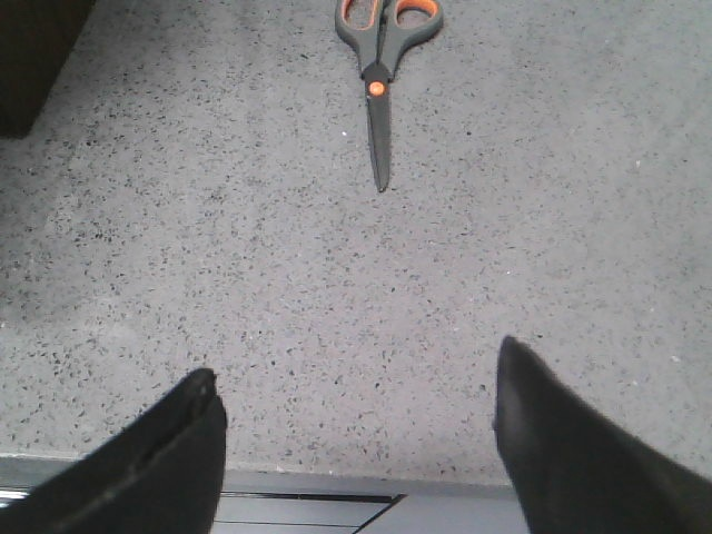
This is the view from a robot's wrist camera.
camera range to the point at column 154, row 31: 14.9 in
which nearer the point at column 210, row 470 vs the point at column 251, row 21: The point at column 210, row 470
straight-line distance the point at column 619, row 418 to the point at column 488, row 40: 11.2 in
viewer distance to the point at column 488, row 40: 16.4 in
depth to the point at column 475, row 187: 13.4 in
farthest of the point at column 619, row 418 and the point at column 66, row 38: The point at column 66, row 38
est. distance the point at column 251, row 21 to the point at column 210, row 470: 14.2 in
